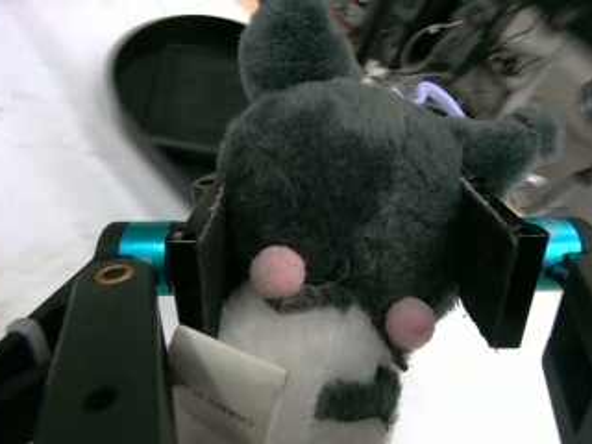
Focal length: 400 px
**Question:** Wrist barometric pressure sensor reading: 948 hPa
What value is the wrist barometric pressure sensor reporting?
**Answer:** 948 hPa

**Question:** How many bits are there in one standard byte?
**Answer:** Eight bits

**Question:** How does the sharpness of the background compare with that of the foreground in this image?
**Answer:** The background is noticeably blurrier than the objects in the foreground.

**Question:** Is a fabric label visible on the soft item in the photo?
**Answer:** Yes, a pale label with printed lettering is visible.

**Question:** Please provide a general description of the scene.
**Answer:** A dark grey and white plush toy is positioned between the two black jaws of a gripper with shiny blue-green parts. Behind it are a white surface, a black tray-like container and a blurred area of cluttered wires.

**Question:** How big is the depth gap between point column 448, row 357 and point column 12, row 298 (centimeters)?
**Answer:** 4.5

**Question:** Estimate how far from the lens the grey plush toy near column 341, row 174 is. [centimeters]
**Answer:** 9.3

